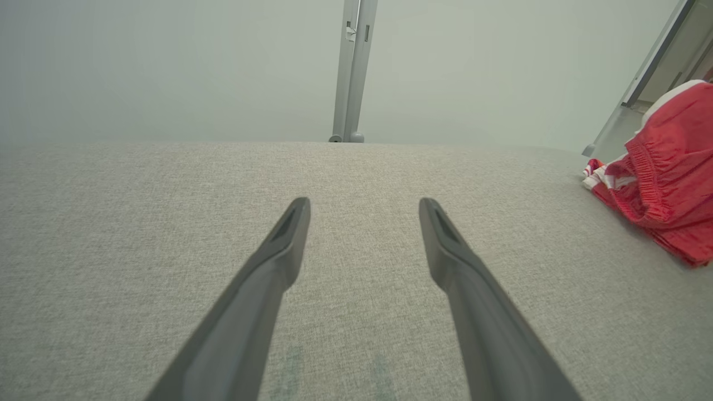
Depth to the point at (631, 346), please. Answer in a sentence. From where the picture was taken, the point at (631, 346) is about 18.1cm away.
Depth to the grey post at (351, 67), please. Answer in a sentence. From where the picture was taken, the grey post at (351, 67) is about 63.9cm away.
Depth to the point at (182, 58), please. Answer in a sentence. From where the picture was taken, the point at (182, 58) is about 53.0cm away.
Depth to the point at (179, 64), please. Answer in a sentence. From where the picture was taken, the point at (179, 64) is about 53.4cm away.
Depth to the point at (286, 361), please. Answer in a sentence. From where the picture was taken, the point at (286, 361) is about 14.3cm away.
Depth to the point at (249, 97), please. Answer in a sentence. From where the picture was taken, the point at (249, 97) is about 60.7cm away.
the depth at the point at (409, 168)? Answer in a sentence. By my estimate, the point at (409, 168) is 34.1cm from the camera.
